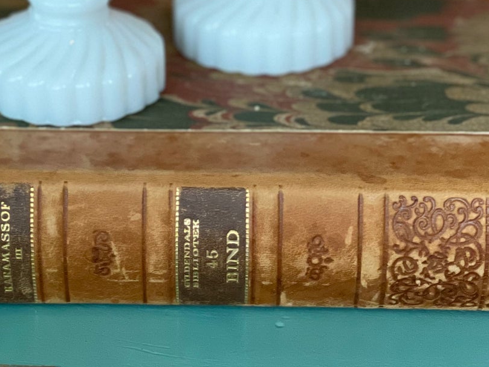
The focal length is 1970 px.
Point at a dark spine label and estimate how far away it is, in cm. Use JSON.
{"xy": [212, 245], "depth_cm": 45.9}
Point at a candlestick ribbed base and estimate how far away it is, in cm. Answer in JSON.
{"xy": [70, 68], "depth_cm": 49.0}
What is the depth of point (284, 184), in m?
0.458
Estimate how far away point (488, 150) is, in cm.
47.3
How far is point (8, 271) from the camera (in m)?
0.461
